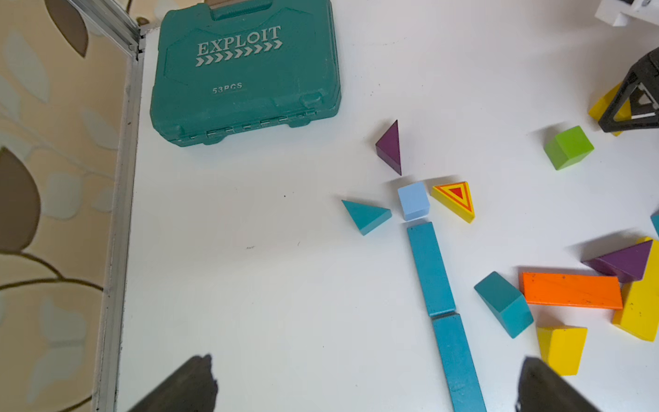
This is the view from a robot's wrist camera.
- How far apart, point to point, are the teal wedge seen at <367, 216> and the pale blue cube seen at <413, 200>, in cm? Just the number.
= 5
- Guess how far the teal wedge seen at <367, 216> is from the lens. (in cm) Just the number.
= 34
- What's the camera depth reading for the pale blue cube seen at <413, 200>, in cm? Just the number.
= 33
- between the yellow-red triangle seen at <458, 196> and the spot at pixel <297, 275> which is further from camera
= spot at pixel <297, 275>
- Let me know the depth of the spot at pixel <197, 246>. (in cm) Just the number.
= 42
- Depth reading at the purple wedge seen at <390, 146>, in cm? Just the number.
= 36
